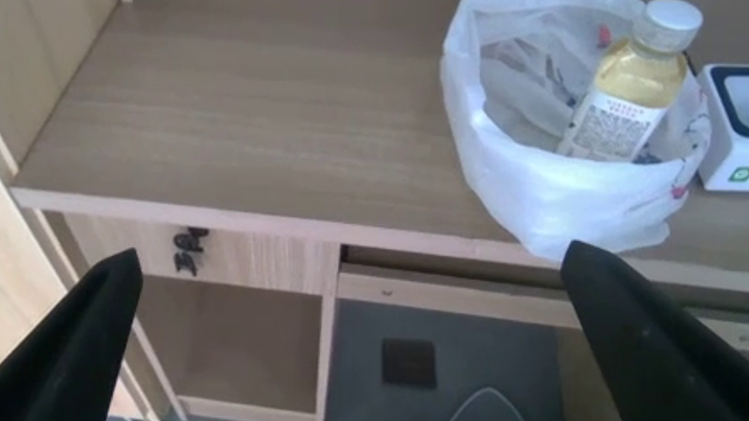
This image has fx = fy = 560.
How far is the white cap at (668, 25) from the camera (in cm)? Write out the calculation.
True size ~ 3.7 cm
Edges: (644, 11), (692, 39)
Size in the image = sqrt((692 - 644)**2 + (39 - 11)**2) = 56 px
Depth = focal length * true size / size in the image = 560 * 3.7 / 56 = 37.0 cm
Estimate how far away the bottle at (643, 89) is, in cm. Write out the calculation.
True size ~ 6.0 cm
Edges: (599, 65), (672, 104)
Size in the image = sqrt((672 - 599)**2 + (104 - 65)**2) = 83 px
Depth = focal length * true size / size in the image = 560 * 6.0 / 83 = 40.5 cm
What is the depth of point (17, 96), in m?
0.520
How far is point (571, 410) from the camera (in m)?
1.100
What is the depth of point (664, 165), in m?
0.408
